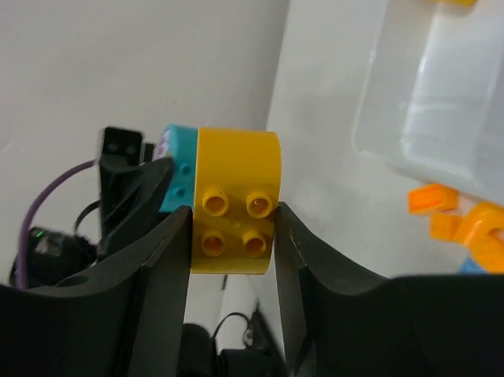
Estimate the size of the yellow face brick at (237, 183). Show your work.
Physical size ~ 5.6 cm
Edge pixels: (233, 273), (240, 131)
Size in the image = sqrt((240 - 233)**2 + (273 - 131)**2) = 142 px
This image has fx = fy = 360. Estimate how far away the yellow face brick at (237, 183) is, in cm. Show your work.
Distance from the camera = focal length * physical size / size in the image = 360 * 5.6 / 142 = 14.2 cm
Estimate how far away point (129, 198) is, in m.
0.262
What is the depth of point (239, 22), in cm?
67.5
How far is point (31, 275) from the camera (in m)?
0.310
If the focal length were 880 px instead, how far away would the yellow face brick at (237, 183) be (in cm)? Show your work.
Distance from the camera = focal length * physical size / size in the image = 880 * 5.6 / 142 = 34.7 cm
